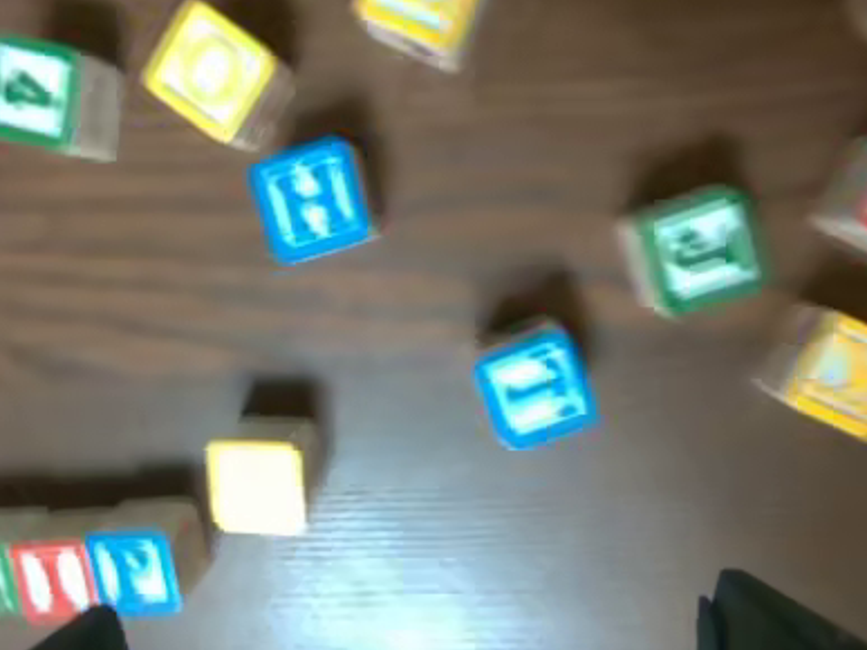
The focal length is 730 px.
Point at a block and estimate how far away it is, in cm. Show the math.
Pixel: (52, 93)
Edge pixels: (42, 145), (60, 46)
Size in pixels = √((60 − 42)² + (145 − 46)²) = 101 px
Physical size ≈ 3.0 cm
Distance = focal length × physical size ÷ size in pixels = 730 × 3.0 ÷ 101 = 21.7 cm
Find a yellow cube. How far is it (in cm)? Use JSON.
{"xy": [847, 373], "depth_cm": 21.4}
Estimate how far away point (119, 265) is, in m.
0.262
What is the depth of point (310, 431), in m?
0.261
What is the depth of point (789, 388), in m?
0.221
